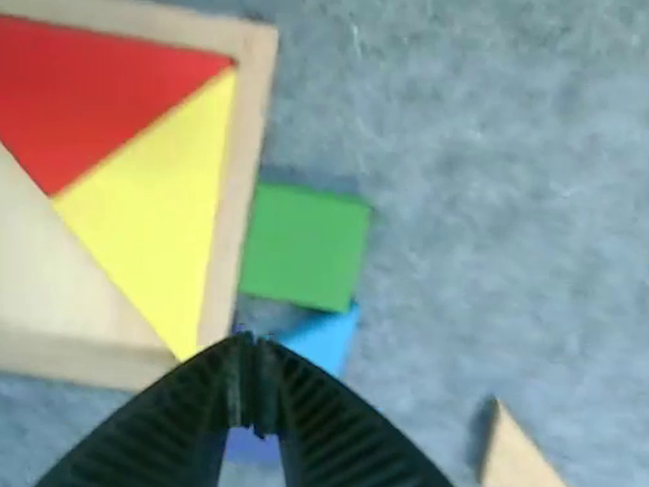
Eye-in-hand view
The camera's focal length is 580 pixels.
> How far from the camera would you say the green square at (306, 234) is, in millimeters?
The distance between the lens and the green square at (306, 234) is 177 mm.
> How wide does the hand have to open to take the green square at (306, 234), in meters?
Width-wise, the green square at (306, 234) comes in at 0.036 m.
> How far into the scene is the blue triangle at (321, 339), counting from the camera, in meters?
Along the camera's viewing axis, the blue triangle at (321, 339) is 0.187 m out.
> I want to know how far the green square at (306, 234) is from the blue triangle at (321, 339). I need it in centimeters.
As the crow flies, the green square at (306, 234) to the blue triangle at (321, 339) is 3.5 cm.
